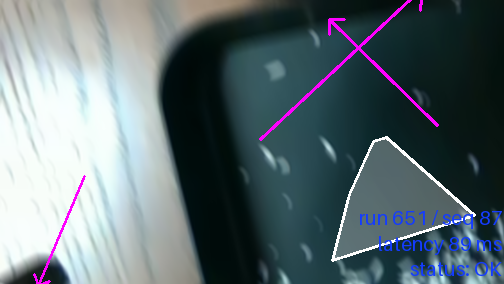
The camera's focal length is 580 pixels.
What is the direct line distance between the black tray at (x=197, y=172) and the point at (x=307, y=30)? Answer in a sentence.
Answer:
The direct distance between the black tray at (x=197, y=172) and the point at (x=307, y=30) works out to 2.7 inches.
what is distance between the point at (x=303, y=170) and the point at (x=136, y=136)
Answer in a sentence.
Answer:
A straight line from the point at (x=303, y=170) to the point at (x=136, y=136) would be 2.7 inches long.
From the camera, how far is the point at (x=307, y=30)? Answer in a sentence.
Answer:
The camera sees the point at (x=307, y=30) at a depth of 9.0 inches.
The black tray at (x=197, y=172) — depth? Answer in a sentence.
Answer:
The black tray at (x=197, y=172) sits 8.9 inches from the camera.
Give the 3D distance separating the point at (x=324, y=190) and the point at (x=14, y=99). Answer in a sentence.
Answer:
The point at (x=324, y=190) and the point at (x=14, y=99) sit about 5.0 inches from each other.
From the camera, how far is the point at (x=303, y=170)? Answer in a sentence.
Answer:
The point at (x=303, y=170) sits 9.4 inches from the camera.
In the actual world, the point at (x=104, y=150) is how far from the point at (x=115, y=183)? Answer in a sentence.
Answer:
In the real scene, the point at (x=104, y=150) and the point at (x=115, y=183) are separated by 0.5 inches, point to point.
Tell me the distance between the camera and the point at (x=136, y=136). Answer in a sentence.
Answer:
The camera depth at the point at (x=136, y=136) is 9.4 inches.
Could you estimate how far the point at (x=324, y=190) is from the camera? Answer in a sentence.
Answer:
From the lens, the point at (x=324, y=190) is about 9.4 inches away.
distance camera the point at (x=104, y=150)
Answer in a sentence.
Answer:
From the viewpoint of this photo, the point at (x=104, y=150) is 9.5 inches away.
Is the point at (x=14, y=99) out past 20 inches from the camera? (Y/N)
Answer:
N
